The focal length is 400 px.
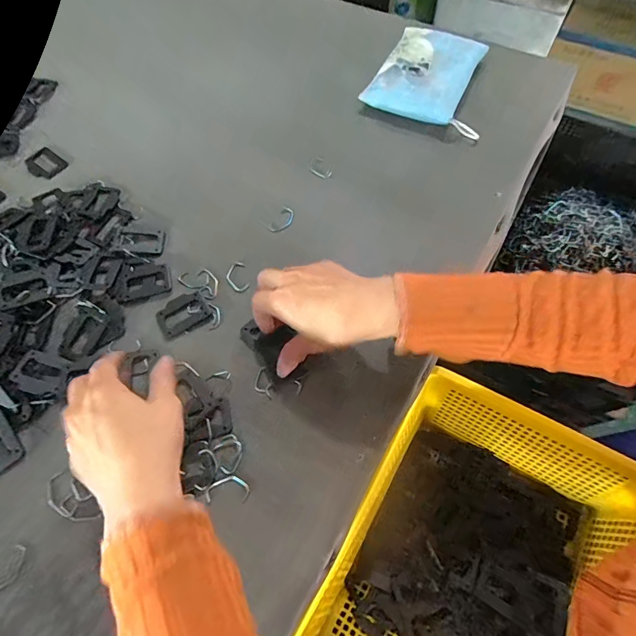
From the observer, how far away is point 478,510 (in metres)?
0.42

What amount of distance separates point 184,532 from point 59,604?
0.18 metres

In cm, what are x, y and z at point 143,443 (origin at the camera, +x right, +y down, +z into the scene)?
(-10.8, 7.8, 25.0)

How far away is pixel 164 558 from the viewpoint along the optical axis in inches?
8.30

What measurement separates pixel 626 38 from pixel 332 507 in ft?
6.10

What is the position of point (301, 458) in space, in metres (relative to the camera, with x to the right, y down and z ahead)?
(-0.014, 0.120, 0.346)

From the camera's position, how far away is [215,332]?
396 mm

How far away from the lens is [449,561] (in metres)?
0.40

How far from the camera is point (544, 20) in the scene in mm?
1311

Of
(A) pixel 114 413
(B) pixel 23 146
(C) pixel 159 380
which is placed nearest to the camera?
(A) pixel 114 413

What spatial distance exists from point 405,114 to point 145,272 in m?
0.37

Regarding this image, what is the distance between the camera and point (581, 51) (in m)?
1.41

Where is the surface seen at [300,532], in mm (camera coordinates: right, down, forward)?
(-14, 172, 323)

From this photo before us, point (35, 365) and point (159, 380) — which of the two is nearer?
point (159, 380)

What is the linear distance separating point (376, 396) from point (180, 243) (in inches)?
10.68

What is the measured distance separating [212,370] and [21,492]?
18.4cm

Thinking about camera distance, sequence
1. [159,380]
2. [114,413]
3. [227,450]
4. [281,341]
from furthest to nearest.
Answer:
[281,341]
[227,450]
[159,380]
[114,413]

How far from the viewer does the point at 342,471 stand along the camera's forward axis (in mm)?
341

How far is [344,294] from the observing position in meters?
0.31

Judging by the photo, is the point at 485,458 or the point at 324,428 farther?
the point at 485,458

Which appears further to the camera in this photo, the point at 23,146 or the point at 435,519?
the point at 23,146

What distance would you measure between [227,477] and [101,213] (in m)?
0.34

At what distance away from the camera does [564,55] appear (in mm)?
1433
